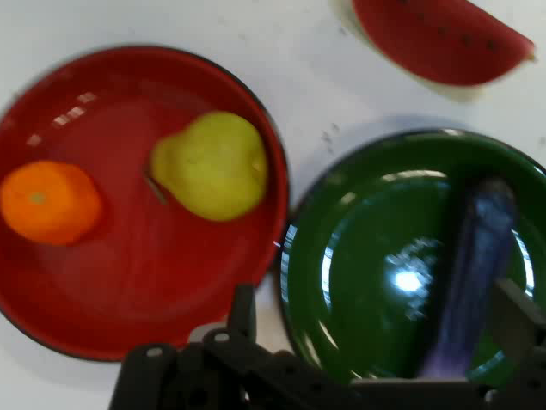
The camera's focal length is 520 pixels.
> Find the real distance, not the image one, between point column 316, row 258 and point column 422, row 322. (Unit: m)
They're about 0.093 m apart.
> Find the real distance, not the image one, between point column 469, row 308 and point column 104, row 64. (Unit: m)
They're about 0.330 m apart.
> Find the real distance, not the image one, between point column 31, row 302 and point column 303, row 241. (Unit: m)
They're about 0.216 m apart.
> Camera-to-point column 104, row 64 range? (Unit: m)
Somewhere near 0.413 m.
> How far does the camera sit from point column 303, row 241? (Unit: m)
Estimated at 0.394 m.
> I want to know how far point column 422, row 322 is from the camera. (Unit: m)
About 0.396 m from the camera.
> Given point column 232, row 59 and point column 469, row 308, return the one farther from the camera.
Point column 232, row 59 sits farther back.
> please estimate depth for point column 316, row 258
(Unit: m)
The depth is 0.405 m.
